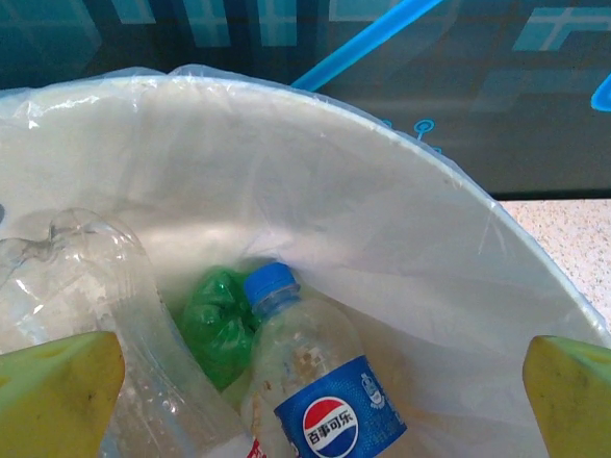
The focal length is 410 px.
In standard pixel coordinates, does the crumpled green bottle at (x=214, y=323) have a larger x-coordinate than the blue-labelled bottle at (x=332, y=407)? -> no
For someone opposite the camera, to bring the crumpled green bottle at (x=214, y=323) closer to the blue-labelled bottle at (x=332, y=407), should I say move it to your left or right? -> left
